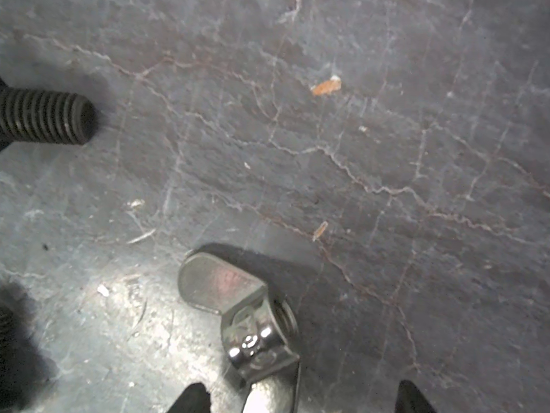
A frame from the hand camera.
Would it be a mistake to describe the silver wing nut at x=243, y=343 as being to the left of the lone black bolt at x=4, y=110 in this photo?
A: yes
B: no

A

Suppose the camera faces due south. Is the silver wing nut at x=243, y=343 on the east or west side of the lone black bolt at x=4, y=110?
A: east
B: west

B

